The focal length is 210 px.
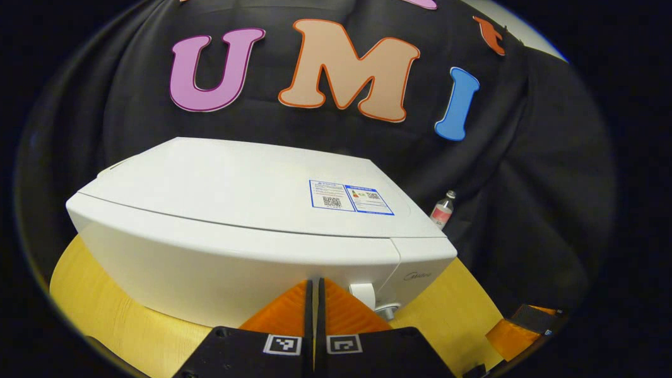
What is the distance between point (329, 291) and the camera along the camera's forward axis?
0.382ft

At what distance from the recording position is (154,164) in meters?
0.167

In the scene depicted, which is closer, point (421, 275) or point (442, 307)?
point (421, 275)

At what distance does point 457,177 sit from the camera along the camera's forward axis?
2.057 ft

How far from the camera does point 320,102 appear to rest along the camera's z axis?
0.461 metres

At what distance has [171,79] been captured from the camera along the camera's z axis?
35.8 centimetres

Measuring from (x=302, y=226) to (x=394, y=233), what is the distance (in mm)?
78

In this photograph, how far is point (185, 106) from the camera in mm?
416

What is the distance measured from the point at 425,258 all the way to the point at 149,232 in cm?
21.0

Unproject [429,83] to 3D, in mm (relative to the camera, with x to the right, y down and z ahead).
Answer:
(286, -353, 476)

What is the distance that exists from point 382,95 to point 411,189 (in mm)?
344

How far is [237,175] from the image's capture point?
0.634 ft

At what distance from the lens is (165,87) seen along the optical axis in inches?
14.41

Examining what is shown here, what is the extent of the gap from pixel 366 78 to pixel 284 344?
55.9 centimetres

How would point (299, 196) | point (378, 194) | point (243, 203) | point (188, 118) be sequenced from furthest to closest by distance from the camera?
point (188, 118) → point (378, 194) → point (299, 196) → point (243, 203)

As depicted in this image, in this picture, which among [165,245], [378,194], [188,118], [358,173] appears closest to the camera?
[165,245]

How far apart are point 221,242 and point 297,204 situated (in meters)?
0.076

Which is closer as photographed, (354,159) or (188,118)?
(354,159)

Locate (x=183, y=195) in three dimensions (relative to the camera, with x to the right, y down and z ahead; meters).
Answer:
(-0.129, 0.005, 0.135)

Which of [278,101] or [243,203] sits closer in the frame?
[243,203]

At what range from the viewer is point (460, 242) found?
2.664 feet

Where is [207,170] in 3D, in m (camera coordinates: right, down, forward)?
(-0.139, -0.025, 0.188)

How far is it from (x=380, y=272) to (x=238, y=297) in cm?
11.8
